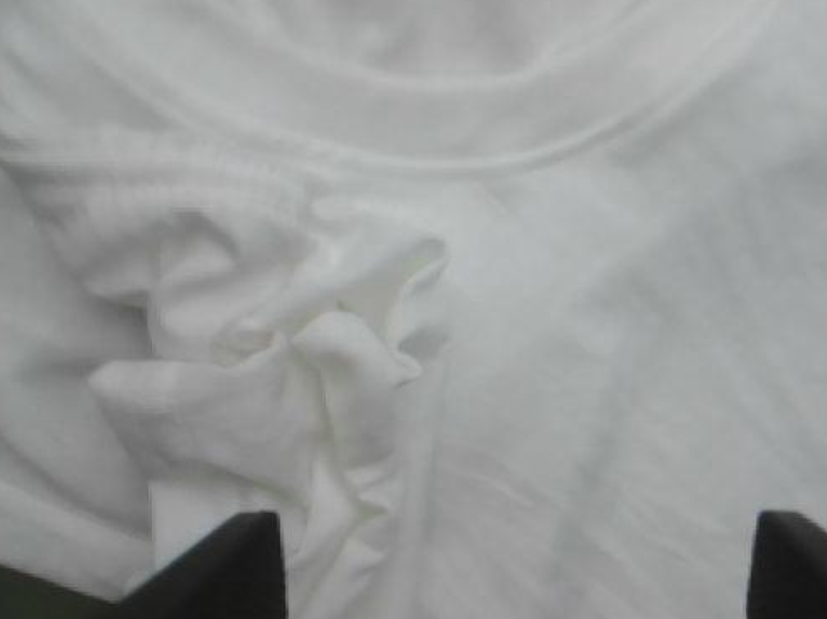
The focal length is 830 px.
the T-shirt at column 709, row 326 along-axis distance ahead of gripper - 10.8 cm
sideways move to the T-shirt at column 709, row 326 - right: 5.1 cm
